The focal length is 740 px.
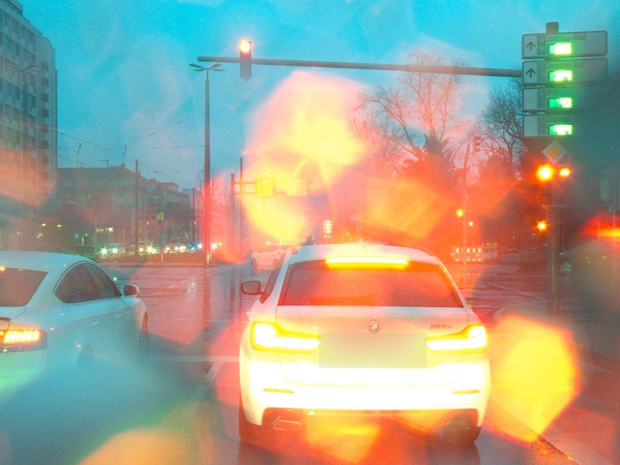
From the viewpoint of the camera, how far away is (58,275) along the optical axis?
19.7 ft

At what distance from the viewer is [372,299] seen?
192 inches

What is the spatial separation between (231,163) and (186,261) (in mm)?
25612

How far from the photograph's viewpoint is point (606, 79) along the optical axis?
16.1 metres

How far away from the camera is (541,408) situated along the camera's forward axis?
4684 mm

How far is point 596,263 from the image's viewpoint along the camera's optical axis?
32.8 m

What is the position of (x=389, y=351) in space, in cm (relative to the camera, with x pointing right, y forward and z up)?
(52, 482, -74)

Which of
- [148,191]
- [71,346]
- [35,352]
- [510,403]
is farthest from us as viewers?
[148,191]

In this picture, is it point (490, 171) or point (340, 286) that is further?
point (490, 171)

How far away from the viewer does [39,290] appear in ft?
18.3

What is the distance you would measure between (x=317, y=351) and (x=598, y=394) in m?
4.26

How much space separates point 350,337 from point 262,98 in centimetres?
6503

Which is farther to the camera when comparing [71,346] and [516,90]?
[516,90]

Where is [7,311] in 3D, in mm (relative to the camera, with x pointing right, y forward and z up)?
(-2104, 5185, -526)

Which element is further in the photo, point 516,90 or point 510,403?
point 516,90

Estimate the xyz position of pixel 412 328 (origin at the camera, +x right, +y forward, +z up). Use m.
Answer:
(0.67, 4.86, -0.60)

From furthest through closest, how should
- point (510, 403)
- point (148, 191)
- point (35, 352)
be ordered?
1. point (148, 191)
2. point (35, 352)
3. point (510, 403)

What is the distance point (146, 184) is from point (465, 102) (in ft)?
99.7

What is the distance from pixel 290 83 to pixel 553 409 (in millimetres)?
65334

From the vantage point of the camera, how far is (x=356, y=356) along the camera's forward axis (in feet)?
15.8

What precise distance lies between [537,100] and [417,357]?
12776mm

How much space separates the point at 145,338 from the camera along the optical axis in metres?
8.69

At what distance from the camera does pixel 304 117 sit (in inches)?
2706
